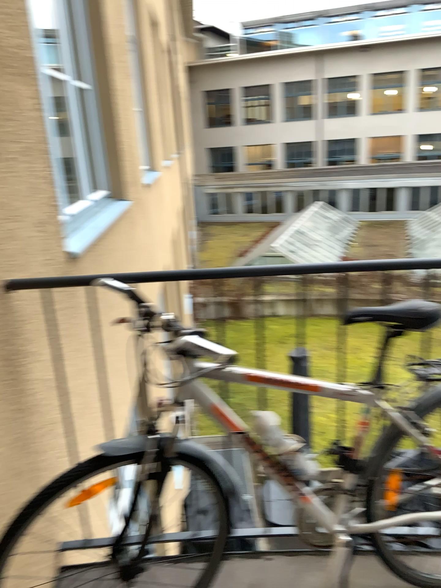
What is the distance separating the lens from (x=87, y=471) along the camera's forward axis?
47.8 inches

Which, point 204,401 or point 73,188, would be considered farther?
point 73,188

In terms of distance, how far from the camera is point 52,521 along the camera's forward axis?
5.74 ft

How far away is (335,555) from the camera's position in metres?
1.62

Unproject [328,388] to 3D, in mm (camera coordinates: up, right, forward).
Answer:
(-279, 302, 1358)

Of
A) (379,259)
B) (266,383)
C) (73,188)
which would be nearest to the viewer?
(266,383)

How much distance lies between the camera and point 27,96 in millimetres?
1787

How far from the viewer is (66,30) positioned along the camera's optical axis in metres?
3.53

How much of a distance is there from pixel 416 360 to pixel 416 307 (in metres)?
0.17

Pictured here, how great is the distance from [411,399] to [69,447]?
48.5 inches

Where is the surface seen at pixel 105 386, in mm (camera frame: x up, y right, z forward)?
(-560, -649, 2789)

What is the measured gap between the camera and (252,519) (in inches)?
68.0

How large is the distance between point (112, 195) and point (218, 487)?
2805 millimetres

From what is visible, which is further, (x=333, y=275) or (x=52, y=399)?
(x=52, y=399)

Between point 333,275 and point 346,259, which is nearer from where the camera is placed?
point 333,275

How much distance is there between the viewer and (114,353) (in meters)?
3.05

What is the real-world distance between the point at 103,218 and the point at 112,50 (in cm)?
139

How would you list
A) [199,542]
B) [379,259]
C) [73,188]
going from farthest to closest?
[73,188] > [199,542] > [379,259]

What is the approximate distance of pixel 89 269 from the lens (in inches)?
116

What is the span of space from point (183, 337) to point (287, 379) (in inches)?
14.9

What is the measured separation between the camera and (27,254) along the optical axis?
5.68 ft

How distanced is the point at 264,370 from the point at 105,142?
2.95m

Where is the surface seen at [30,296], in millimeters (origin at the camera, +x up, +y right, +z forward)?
(-31, -663, 1710)
